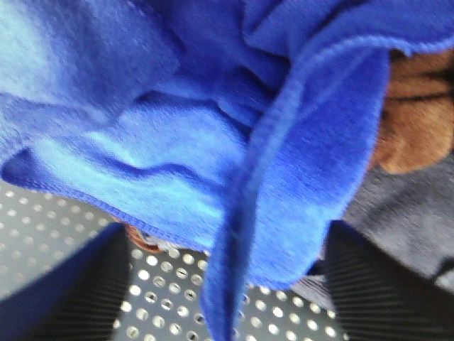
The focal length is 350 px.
From the tips of the fingers, how far forward along the approach axis is the royal-blue plush towel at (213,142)? (in millimetres) 55 millimetres
Along the approach vector, what's the offset from the TCP to the brown plush cloth at (415,121)? (in millimetres) 29 millimetres
Follow the gripper's pointing line: does it get within 50 millimetres of the royal-blue plush towel? Return a boolean. True
fingers to the grey cloth at (397,214) how far
(in millimetres) 81 millimetres
Side offset from my fingertips to the brown plush cloth at (415,121)? (in millimetres) 73 millimetres right
Along the approach axis only, how far from the fingertips to the grey perforated basket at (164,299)? (in millimetres) 63 millimetres
Please check if the fingers are aligned to the grey perforated basket within 40 millimetres. Return a boolean. False
